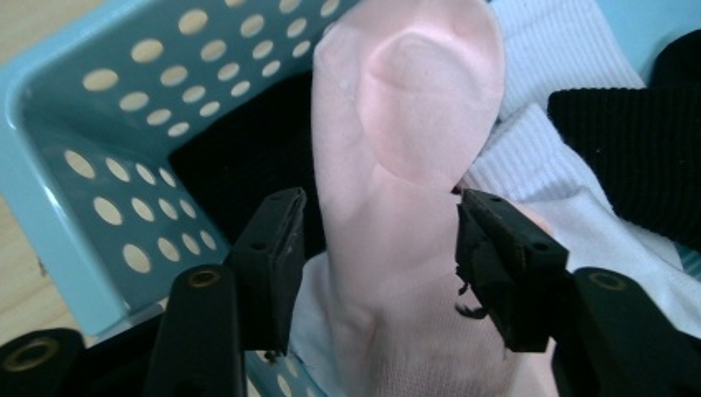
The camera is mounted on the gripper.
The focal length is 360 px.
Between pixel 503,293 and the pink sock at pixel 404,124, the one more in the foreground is pixel 503,293.
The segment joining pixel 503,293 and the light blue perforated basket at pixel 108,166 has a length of 12 centimeters.
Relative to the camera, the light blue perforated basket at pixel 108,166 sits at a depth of 11 centimeters.
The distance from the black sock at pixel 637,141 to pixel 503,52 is 6 centimeters.
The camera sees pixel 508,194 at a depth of 13 centimeters.
